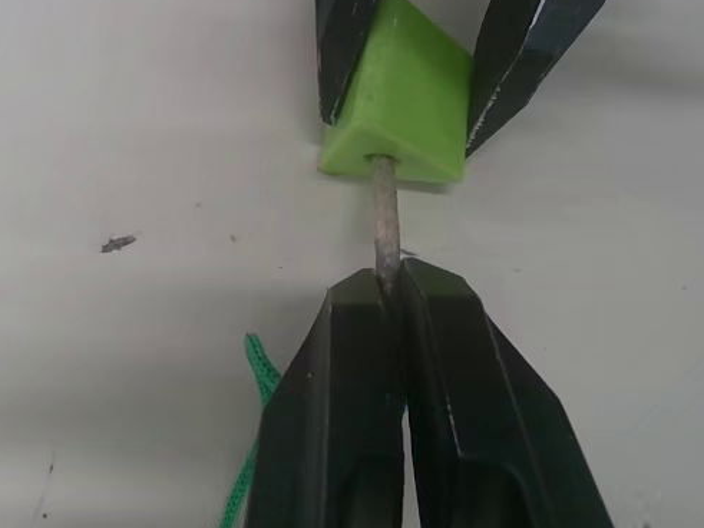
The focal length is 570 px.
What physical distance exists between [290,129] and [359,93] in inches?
1.13

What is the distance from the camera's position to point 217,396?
0.111 metres

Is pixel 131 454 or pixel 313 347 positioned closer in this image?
pixel 313 347

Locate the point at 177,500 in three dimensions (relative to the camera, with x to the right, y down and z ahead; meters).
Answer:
(-0.033, 0.044, 0.106)

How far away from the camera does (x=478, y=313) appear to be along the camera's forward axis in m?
0.076

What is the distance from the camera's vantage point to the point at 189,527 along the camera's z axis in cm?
10.5

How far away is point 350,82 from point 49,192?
0.230ft

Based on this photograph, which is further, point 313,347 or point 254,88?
point 254,88

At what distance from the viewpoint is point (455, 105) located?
114 mm

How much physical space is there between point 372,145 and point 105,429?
2.95 inches

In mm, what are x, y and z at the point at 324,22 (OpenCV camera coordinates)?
(-5, -44, 100)

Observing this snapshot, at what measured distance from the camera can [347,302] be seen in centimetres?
8.0

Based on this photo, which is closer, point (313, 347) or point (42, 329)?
point (313, 347)

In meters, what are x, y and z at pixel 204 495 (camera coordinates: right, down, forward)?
(-0.028, 0.043, 0.106)

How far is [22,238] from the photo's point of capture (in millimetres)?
118

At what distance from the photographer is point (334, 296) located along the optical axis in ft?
0.273

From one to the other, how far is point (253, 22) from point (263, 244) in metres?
0.058

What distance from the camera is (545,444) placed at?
0.206 ft

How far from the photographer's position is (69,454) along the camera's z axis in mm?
107

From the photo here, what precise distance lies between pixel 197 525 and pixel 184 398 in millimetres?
23

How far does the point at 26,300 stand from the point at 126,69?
57 millimetres
